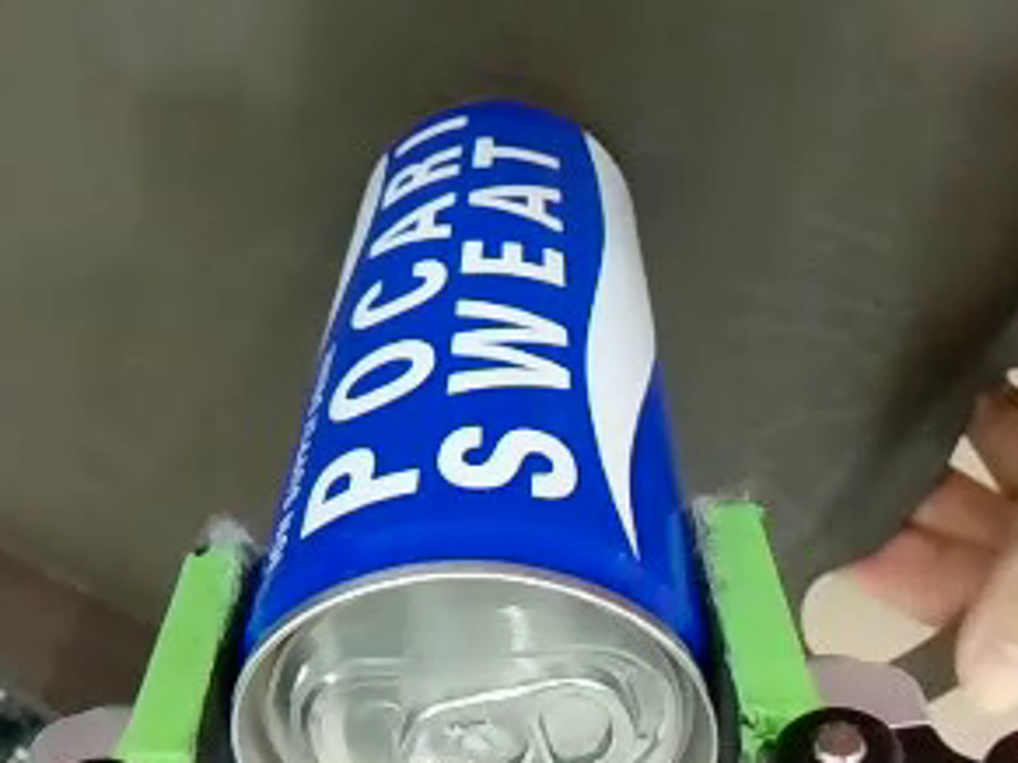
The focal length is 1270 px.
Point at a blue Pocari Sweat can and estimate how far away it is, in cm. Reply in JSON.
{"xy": [467, 708], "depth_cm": 11.8}
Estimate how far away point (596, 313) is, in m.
0.160
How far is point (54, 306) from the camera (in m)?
0.252
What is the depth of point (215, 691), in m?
0.111
